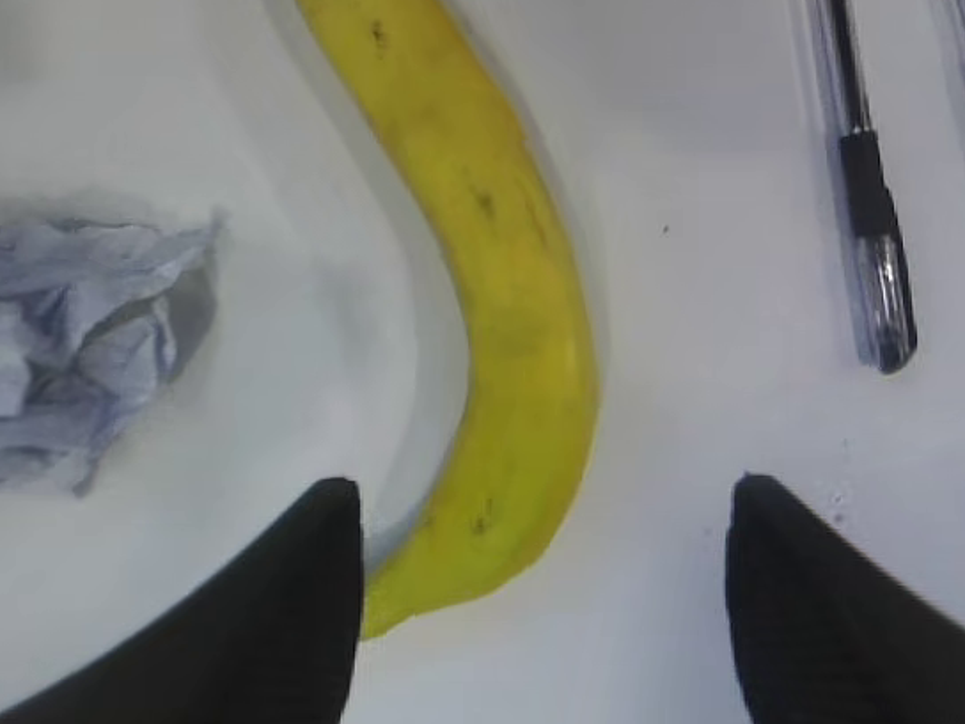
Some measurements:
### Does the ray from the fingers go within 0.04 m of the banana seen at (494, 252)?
yes

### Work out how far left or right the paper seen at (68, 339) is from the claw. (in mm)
115 left

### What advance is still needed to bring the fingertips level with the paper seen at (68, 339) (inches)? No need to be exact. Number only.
4

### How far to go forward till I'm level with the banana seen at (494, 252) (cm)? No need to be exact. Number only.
10

